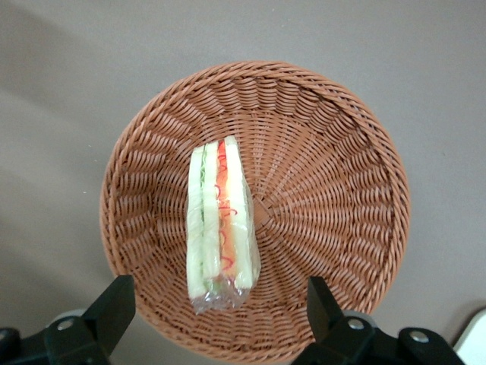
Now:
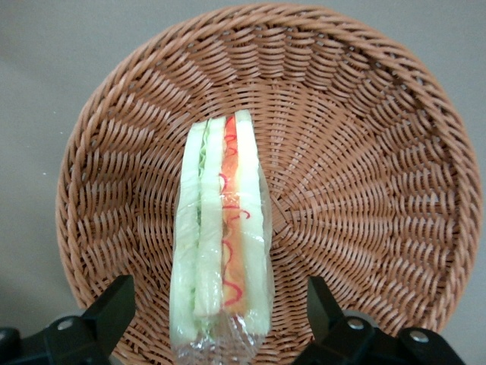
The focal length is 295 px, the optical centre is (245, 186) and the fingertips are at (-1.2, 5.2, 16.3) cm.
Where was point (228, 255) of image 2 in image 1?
[223, 240]
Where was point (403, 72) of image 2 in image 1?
[343, 103]
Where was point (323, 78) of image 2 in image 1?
[289, 107]
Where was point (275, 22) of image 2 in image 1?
[247, 74]
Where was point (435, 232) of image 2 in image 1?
[380, 216]
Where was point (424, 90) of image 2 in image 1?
[359, 115]
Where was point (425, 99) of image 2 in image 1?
[360, 121]
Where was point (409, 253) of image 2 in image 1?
[365, 234]
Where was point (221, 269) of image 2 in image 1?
[219, 248]
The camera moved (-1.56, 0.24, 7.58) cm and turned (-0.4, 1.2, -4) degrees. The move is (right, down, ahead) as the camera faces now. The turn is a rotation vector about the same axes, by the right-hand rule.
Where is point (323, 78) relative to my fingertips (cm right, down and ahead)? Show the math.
Same point in image 1: (289, 107)
Lens distortion: small
Without the rotation = (289, 107) rotated by (0.4, -1.2, 4) degrees = (288, 108)
Parallax in x = 288 - 323 = -35 px
Pixels from centre = 288 - 245 = 43 px
Depth = (focal length * move right - pixels from centre * move ahead) / parallax = (295 * (-1.56) - 43 * 7.58) / (-35) = (-460.2 - 325.94) / (-35) = -786.14 / (-35) = 22.5 cm
Right of the camera = (x - centre x) * depth / focal length = (323 - 245) * 22.5 / 295 = 5.9 cm
Down from the camera = (y - centre y) * depth / focal length = (78 - 186) * 22.5 / 295 = -8.2 cm
Offset = (right, down, depth) - fingertips = (5.9, -8.2, 22.5) - (-1.2, 5.2, 16.3) = (7.1, -13.4, 6.2) cm
Is that point where the fingertips would close? no
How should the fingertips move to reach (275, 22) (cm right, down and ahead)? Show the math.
Same point in image 1: (247, 74)
Lens distortion: small
Without the rotation = (247, 74) rotated by (0.4, -1.2, 4) degrees = (249, 72)
Parallax in y = 72 - 22 = 50 px
Pixels from centre = 72 - 186 = -114 px
Depth = (focal length * move down - pixels from centre * move ahead) / parallax = (295 * 0.24 - (-114) * 7.58) / 50 = (70.8 - (-864.12)) / 50 = 934.92 / 50 = 18.7 cm
Right of the camera = (x - centre x) * depth / focal length = (275 - 245) * 18.7 / 295 = 1.9 cm
Down from the camera = (y - centre y) * depth / focal length = (22 - 186) * 18.7 / 295 = -10.4 cm
Offset = (right, down, depth) - fingertips = (1.9, -10.4, 18.7) - (-1.2, 5.2, 16.3) = (3.1, -15.6, 2.4) cm
Is that point where the fingertips would close? no
